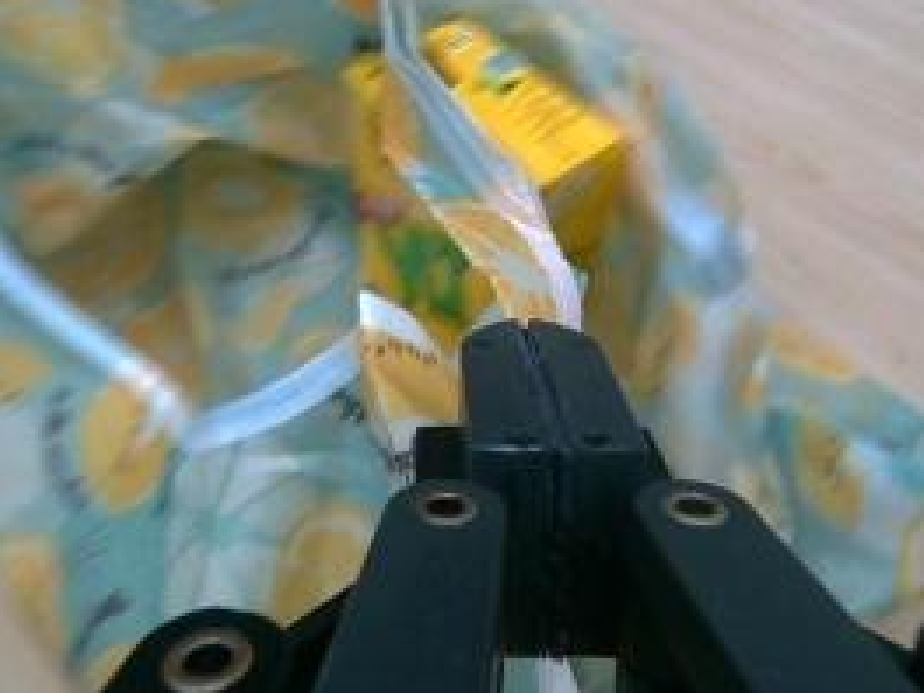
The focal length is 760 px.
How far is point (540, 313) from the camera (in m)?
0.137
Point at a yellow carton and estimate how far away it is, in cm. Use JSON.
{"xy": [544, 124], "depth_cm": 17.7}
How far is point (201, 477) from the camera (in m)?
0.223
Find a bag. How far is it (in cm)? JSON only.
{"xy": [85, 134], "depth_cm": 23.2}
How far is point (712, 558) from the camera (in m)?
0.064
